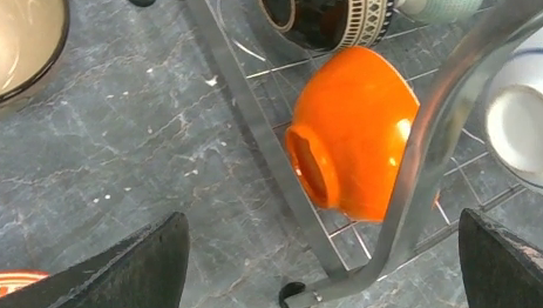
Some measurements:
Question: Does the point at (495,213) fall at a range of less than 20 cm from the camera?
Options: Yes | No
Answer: No

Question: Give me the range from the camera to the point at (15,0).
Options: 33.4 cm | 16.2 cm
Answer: 33.4 cm

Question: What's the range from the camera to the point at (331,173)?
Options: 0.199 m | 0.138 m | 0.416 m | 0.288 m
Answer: 0.288 m

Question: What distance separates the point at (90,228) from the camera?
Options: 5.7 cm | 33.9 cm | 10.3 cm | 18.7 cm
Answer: 33.9 cm

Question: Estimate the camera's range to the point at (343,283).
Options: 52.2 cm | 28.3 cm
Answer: 28.3 cm

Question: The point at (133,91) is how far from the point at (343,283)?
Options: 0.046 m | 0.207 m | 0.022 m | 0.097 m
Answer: 0.207 m

